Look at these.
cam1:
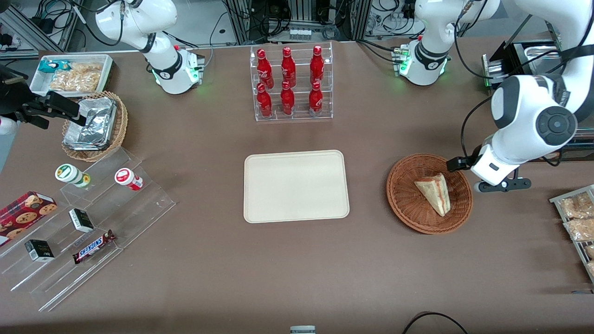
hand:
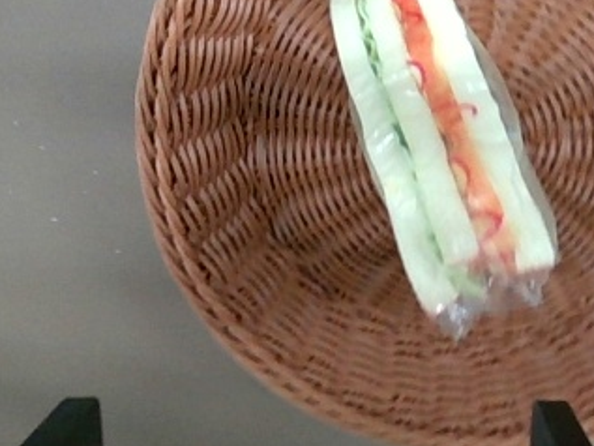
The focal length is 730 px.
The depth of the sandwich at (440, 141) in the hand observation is 245 millimetres.
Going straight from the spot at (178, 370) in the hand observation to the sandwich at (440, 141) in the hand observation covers 232 millimetres.
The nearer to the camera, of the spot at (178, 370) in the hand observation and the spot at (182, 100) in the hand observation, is the spot at (182, 100) in the hand observation.
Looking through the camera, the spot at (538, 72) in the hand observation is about 314 millimetres away.
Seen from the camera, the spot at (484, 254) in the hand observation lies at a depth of 230 millimetres.
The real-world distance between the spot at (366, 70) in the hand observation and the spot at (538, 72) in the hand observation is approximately 91 millimetres.
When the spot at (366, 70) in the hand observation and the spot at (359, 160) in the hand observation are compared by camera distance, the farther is the spot at (359, 160) in the hand observation.
